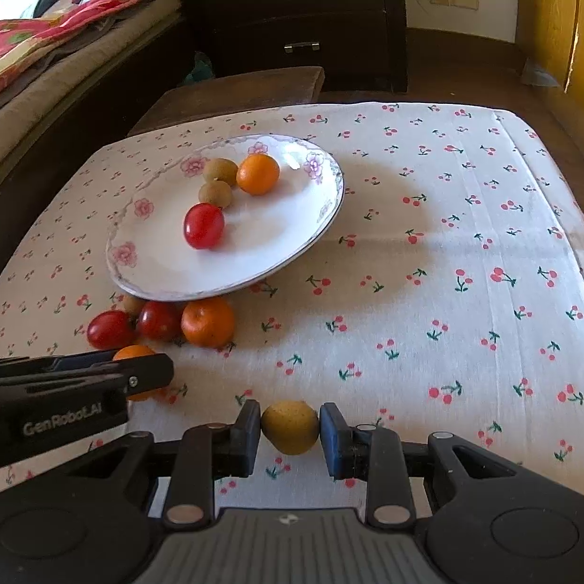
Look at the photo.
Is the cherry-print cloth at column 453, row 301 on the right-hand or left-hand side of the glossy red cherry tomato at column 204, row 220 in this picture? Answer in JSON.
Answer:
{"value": "right"}
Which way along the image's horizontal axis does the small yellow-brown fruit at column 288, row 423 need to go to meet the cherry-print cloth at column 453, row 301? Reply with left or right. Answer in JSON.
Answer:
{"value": "right"}
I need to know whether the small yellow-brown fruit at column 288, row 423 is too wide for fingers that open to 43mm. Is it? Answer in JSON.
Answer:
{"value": false}
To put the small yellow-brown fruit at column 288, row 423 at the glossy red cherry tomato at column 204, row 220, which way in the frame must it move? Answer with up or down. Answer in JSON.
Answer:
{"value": "up"}
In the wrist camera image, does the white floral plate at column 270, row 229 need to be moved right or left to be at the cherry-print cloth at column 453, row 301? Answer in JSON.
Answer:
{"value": "right"}
